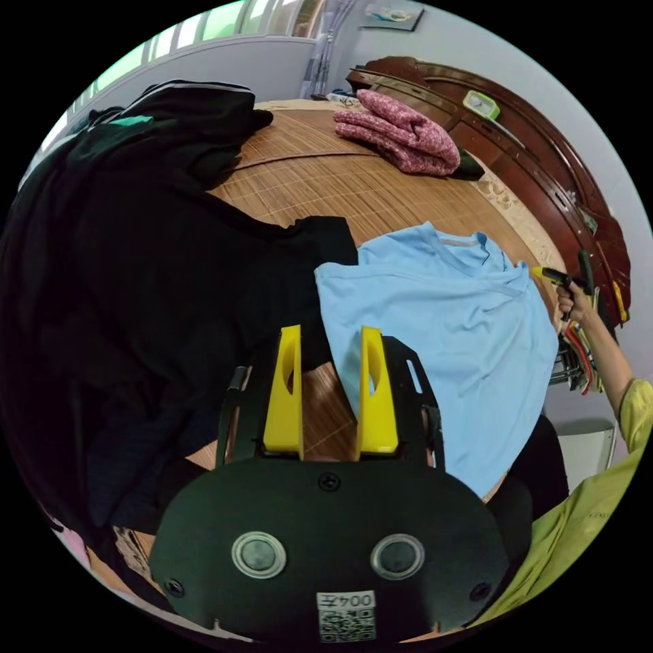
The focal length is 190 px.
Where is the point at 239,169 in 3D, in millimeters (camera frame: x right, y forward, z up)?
(-186, 286, 340)

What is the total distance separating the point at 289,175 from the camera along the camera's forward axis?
0.30 m

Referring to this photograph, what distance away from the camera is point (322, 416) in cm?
19.0

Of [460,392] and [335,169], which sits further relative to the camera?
[335,169]

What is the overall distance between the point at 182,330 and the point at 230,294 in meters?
0.06

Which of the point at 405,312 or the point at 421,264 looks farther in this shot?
the point at 421,264

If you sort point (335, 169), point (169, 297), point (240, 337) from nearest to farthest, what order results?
1. point (169, 297)
2. point (240, 337)
3. point (335, 169)

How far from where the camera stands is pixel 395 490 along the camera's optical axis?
4.3 centimetres

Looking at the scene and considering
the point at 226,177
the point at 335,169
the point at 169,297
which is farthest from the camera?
the point at 335,169

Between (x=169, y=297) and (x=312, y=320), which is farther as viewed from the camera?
(x=312, y=320)

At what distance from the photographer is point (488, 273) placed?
1.024ft

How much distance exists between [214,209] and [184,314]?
0.374ft

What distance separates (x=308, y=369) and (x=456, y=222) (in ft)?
1.60

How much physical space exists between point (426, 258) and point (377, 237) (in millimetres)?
94

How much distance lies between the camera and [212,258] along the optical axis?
0.17m

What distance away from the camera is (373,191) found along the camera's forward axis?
12.97 inches

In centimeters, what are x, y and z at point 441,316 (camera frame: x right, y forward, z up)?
(16.6, 25.3, 2.5)

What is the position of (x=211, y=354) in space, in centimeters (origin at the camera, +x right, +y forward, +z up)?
(-11.1, 16.0, -1.9)

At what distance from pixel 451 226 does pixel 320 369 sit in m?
0.44

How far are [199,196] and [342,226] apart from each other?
189 mm

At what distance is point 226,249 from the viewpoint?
18.0 cm

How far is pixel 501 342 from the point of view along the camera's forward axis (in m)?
0.27

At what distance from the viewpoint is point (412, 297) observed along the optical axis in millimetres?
244
